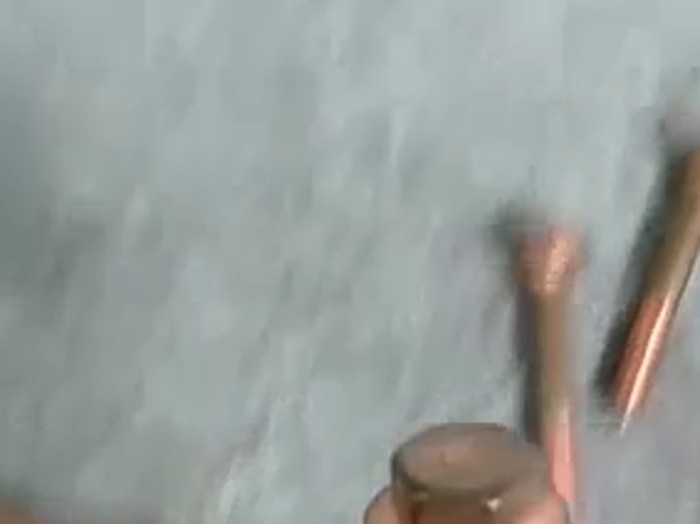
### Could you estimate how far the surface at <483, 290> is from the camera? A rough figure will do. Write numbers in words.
Twenty-seven centimetres.

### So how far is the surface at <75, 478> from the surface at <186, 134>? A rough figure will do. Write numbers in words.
Eight centimetres.

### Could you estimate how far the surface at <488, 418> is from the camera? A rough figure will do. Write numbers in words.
Twenty-six centimetres.

